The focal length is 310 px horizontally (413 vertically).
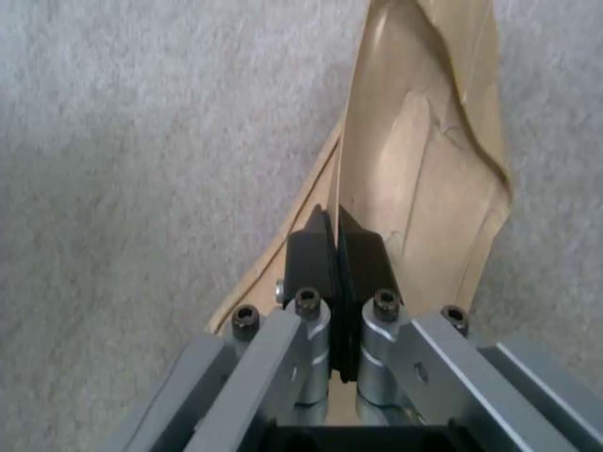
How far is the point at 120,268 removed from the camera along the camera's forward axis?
163 millimetres

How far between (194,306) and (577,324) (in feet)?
0.548

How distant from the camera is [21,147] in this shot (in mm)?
193

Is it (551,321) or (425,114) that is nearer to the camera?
(551,321)

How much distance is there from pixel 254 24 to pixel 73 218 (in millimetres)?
134

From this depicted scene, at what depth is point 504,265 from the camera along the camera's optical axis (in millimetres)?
133

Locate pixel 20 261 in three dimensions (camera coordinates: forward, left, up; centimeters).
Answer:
(17.6, 16.2, -1.6)

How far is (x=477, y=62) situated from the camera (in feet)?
0.486

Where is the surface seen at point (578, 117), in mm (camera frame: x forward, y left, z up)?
(139, -126, 37)

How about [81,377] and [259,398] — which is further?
[81,377]

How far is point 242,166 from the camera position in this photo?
0.163m

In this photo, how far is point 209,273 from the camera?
0.153 meters

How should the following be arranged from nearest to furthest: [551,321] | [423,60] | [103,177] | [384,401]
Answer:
[384,401] < [551,321] < [423,60] < [103,177]

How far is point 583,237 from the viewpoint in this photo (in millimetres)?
129

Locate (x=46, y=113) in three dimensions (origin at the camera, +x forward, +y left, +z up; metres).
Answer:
(0.195, 0.163, 0.053)

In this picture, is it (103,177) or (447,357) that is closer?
(447,357)

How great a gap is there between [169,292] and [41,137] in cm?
12.3

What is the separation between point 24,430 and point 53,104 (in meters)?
0.143

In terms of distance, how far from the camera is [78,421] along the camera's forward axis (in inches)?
5.86

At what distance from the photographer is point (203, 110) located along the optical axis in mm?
175

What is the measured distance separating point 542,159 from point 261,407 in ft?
0.484

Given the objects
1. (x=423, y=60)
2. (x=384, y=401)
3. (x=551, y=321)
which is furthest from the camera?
(x=423, y=60)

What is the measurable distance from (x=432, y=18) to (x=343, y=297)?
0.358 ft
